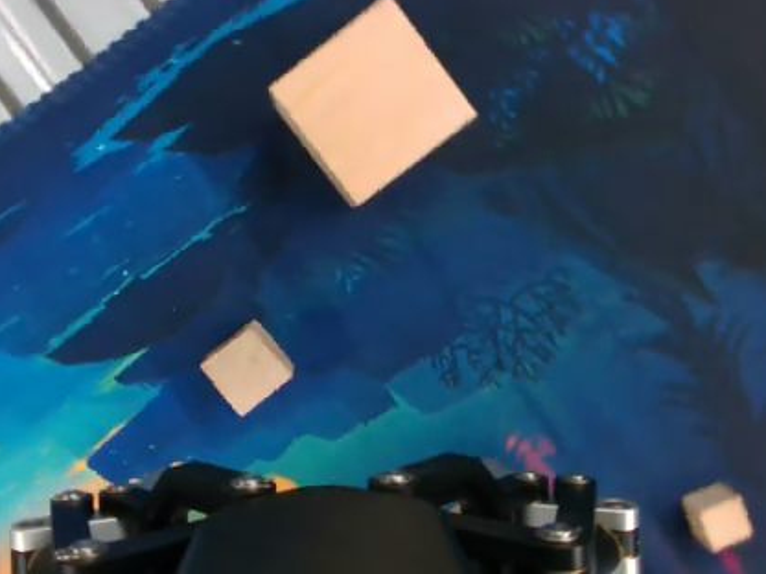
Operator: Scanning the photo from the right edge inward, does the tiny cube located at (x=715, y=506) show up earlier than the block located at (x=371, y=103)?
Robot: yes
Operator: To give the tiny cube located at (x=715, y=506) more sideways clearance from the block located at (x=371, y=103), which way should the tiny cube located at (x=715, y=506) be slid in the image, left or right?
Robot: right
